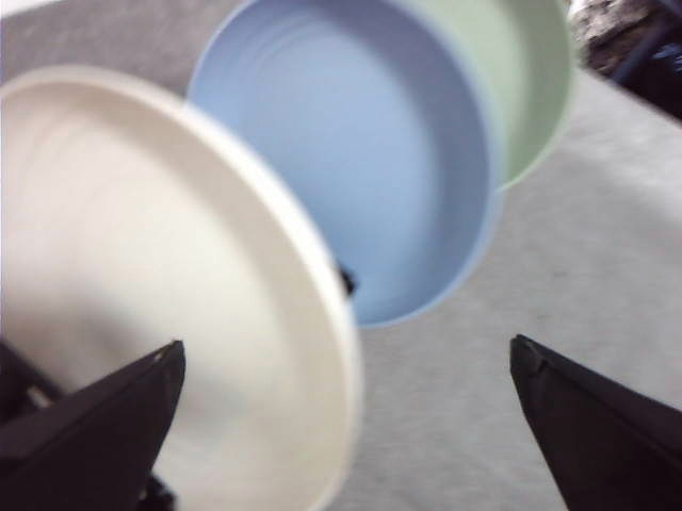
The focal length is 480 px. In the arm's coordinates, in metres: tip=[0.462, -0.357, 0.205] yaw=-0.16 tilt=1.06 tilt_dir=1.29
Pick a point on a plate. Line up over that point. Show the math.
Plate: pixel (137, 266)
Going straight down, the gripper lands at: (315, 433)
Offset right in the picture ≈ -0.082 m
Offset up in the picture ≈ 0.072 m
Picture right, in the arm's axes = (cos(yaw), sin(yaw)) = (cos(-0.16), sin(-0.16)) = (0.987, -0.159)
Picture up, in the arm's axes = (-sin(yaw), cos(yaw)) = (0.159, 0.987)
Move = offset right × picture right + offset up × picture up = -0.082 × (0.987, -0.159) + 0.072 × (0.159, 0.987) = (-0.069, 0.084) m
New position = tip + move = (0.462, -0.357) + (-0.069, 0.084) = (0.393, -0.273) m
Distance to move = √((-0.069)² + 0.084²) = 0.109 m
Already lined up (within 0.02 m)? 0.109 ≥ 0.02, so no
